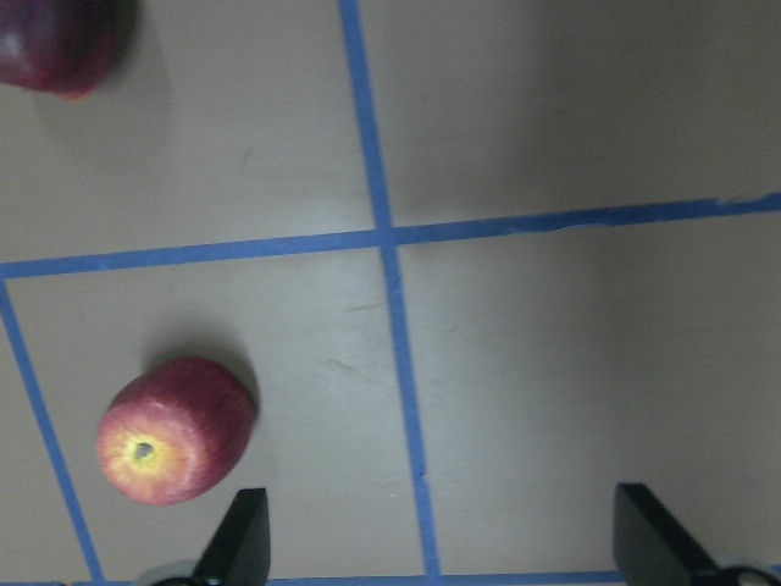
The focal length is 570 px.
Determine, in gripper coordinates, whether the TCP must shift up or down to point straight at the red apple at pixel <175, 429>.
down
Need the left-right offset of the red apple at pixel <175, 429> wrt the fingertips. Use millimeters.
127 millimeters to the left
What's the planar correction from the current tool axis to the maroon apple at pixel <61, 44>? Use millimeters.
158 millimeters to the left, then 156 millimeters up
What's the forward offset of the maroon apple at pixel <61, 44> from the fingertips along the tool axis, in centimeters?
approx. 10.3 centimeters
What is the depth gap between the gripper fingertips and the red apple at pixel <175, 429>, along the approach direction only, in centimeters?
approx. 13.1 centimeters
